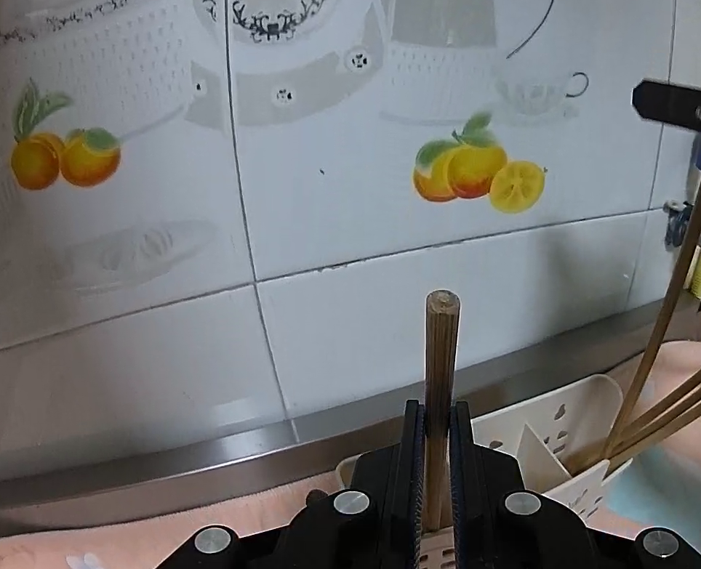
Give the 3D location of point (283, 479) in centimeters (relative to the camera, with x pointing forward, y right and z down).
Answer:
(29.3, -5.1, 13.5)

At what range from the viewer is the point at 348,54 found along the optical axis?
8.32 inches

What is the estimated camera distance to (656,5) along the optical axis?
0.23 m

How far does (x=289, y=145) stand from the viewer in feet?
0.74

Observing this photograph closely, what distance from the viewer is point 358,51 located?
21.2cm

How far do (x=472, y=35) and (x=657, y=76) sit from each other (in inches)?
7.01

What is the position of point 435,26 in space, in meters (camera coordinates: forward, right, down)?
(0.215, 0.041, -0.143)

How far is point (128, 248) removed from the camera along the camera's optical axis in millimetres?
223

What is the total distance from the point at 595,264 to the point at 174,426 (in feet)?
1.16

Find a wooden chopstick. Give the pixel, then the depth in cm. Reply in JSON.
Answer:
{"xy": [441, 356], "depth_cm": 10.7}

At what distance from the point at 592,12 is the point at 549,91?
0.07 meters

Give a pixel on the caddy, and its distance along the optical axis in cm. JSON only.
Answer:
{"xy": [586, 414], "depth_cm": 28.3}

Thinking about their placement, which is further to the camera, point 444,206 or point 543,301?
point 543,301

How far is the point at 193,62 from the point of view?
0.627ft

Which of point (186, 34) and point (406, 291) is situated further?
point (406, 291)

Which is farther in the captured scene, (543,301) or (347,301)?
(543,301)

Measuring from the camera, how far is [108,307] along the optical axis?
23.3 cm

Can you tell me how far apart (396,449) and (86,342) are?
0.721 feet

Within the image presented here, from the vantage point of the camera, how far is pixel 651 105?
148 mm
